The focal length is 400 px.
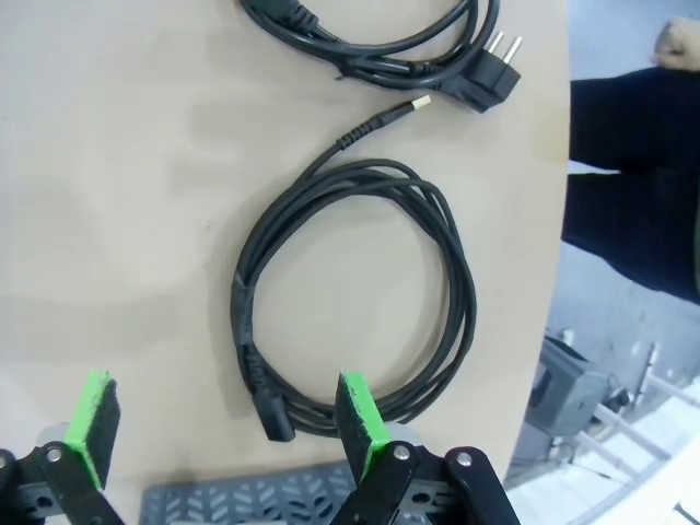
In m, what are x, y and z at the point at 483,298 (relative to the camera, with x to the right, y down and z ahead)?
(0.093, 0.019, 0.266)

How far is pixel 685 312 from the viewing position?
213.6 cm

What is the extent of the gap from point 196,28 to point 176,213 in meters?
0.096

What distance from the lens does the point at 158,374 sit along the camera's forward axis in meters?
0.205

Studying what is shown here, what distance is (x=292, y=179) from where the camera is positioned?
0.202 meters

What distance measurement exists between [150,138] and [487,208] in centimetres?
20.4

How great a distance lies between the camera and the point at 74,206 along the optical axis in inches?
6.57

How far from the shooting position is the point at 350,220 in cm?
21.9

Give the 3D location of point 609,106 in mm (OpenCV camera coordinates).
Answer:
(415, -262, 502)

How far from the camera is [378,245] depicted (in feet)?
0.750

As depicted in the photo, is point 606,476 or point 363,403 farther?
point 606,476

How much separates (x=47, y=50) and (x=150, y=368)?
18.5cm

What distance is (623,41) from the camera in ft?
4.175

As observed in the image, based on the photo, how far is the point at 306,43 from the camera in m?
0.168

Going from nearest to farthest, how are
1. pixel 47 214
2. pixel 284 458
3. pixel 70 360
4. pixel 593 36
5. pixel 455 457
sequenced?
pixel 455 457 < pixel 47 214 < pixel 70 360 < pixel 284 458 < pixel 593 36

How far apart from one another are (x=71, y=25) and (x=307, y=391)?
0.830 feet

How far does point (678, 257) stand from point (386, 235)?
18.26 inches

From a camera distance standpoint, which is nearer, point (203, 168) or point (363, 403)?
point (363, 403)

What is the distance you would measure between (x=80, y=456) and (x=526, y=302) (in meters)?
0.290

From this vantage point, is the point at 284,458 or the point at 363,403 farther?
the point at 284,458

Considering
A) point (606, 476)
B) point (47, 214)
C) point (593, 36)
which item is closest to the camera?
point (47, 214)

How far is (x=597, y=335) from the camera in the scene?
67.31 inches

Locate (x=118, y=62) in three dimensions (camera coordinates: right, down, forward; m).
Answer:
(-0.115, -0.103, 0.155)
